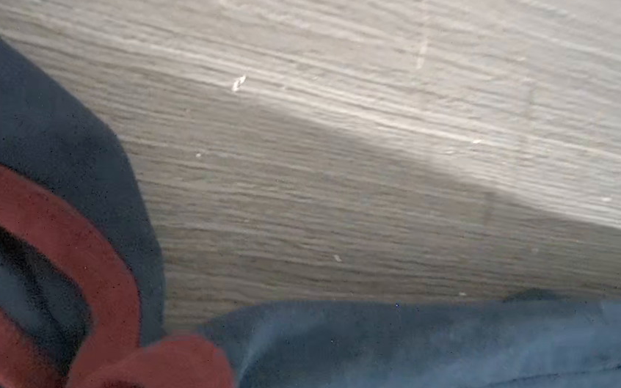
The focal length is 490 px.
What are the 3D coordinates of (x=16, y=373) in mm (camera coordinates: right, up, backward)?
(-86, -50, -132)

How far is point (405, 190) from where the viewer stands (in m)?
0.216

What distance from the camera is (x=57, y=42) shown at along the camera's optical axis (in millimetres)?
140

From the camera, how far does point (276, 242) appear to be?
0.615 ft

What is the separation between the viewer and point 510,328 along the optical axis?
0.753ft

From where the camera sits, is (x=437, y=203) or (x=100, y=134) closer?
(x=100, y=134)

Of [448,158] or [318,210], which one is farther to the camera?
[448,158]

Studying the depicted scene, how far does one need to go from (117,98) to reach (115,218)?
37 millimetres

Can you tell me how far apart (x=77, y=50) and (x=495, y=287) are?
0.657 feet

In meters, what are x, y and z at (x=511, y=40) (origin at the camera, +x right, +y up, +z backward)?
(0.085, 0.064, -0.240)

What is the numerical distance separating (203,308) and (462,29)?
0.152m

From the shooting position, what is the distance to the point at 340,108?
7.74 inches

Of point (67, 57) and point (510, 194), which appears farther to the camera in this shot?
point (510, 194)

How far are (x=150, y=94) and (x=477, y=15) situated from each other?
0.147 meters

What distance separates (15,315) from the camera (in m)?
0.134

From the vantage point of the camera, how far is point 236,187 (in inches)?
6.97

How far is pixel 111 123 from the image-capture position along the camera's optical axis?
0.151 meters

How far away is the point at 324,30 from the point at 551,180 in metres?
0.134

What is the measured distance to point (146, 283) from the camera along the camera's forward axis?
0.498 feet

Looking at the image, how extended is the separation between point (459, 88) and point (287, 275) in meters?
0.106

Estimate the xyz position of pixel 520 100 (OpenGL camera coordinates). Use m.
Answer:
(0.089, 0.040, -0.245)

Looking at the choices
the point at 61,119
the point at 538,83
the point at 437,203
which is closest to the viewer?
the point at 61,119

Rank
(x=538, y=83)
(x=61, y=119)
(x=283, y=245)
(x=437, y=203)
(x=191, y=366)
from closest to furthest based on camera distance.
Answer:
(x=191, y=366) → (x=61, y=119) → (x=283, y=245) → (x=437, y=203) → (x=538, y=83)
